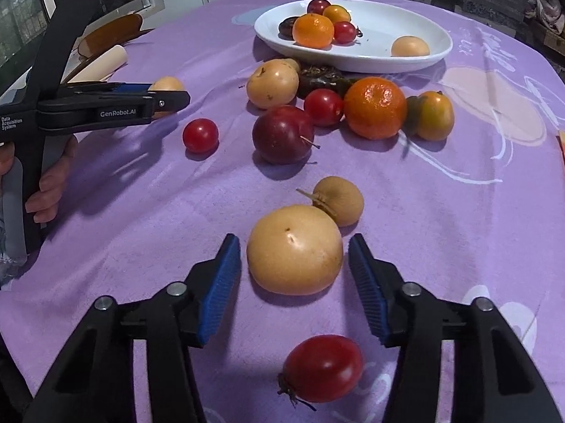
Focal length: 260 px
The yellow fruit at (295, 250) is roughly 4.4 cm across.
Comparing the yellow fruit at (295, 250) with the white dish at (423, 56), the object at greater depth is the white dish.
